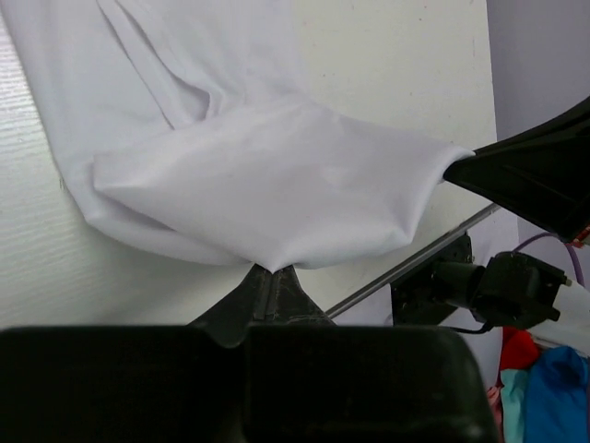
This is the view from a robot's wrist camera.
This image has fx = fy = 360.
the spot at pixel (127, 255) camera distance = 11 in
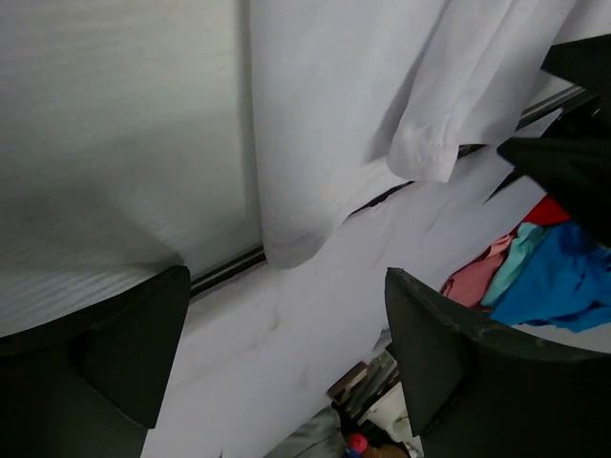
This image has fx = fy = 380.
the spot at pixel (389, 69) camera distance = 6 in
